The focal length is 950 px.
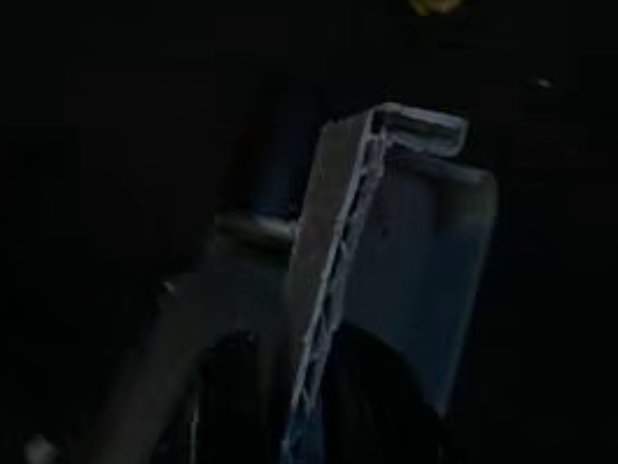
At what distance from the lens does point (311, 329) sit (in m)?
0.092

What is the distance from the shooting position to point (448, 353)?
14.1 cm

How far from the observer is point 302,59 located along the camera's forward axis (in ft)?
2.063

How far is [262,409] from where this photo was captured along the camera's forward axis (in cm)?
9.1

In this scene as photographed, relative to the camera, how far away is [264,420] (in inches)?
3.55

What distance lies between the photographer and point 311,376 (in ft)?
0.301

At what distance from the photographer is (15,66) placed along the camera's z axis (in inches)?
24.41

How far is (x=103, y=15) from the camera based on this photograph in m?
0.626

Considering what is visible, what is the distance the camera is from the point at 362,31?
0.624 meters
